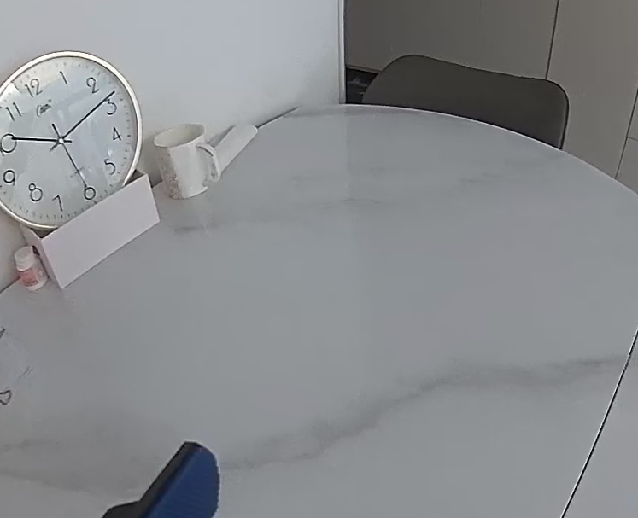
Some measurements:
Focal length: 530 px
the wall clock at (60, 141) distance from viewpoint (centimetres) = 68.1
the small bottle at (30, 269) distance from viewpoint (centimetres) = 66.7
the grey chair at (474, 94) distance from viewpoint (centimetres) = 107.0
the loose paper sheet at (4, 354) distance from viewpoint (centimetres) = 58.4
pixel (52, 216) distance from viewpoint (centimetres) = 69.6
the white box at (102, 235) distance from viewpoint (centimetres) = 70.6
